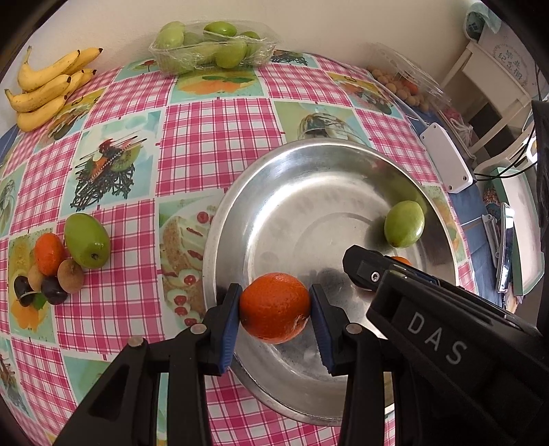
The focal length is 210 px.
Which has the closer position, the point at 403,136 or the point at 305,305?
the point at 305,305

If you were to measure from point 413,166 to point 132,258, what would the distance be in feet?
1.127

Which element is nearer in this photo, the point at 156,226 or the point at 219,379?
the point at 219,379

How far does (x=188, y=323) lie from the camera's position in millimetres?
131

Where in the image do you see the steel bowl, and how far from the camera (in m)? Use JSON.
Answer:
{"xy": [240, 212], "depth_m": 0.141}

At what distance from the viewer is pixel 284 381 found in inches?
4.61

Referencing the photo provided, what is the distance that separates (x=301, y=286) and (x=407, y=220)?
0.119 metres

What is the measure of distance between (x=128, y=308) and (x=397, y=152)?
0.347 meters

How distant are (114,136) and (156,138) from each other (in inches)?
2.41

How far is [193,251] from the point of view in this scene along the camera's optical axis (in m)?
0.149

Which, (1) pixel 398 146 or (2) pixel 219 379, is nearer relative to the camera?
(2) pixel 219 379

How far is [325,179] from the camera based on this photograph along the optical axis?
0.186m

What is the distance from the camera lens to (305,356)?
0.453 feet

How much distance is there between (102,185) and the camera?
14.9 cm

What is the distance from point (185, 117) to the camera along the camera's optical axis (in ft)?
0.618

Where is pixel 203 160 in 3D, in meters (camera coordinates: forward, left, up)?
(0.176, 0.064, 0.069)

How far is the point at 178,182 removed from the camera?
164 millimetres

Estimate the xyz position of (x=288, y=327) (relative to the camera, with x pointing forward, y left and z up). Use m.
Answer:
(0.099, -0.007, -0.047)
